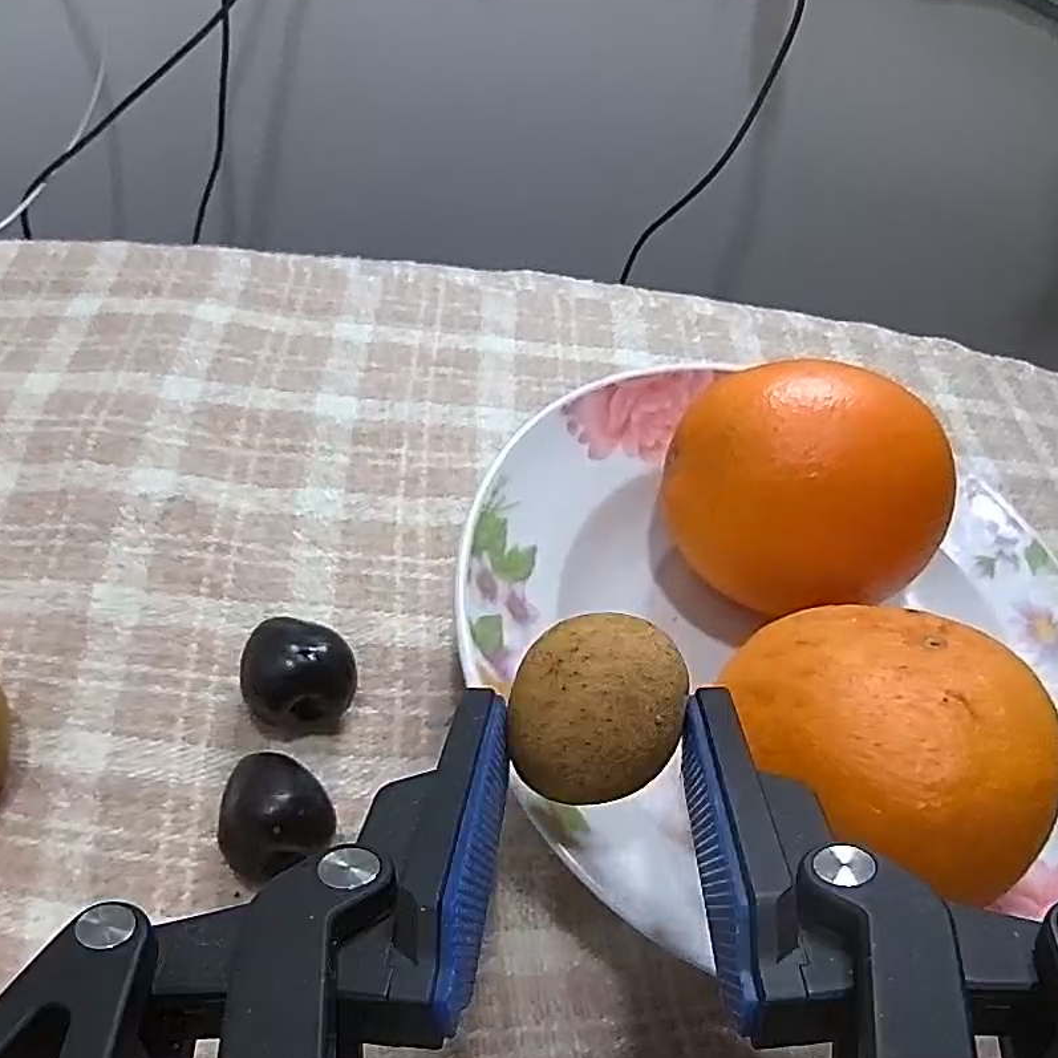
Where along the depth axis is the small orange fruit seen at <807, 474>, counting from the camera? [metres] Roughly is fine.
0.18 metres
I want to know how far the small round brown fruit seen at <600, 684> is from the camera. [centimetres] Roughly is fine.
11 centimetres
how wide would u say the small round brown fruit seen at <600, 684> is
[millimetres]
25 millimetres
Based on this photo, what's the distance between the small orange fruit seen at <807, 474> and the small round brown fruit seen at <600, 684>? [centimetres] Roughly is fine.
9 centimetres
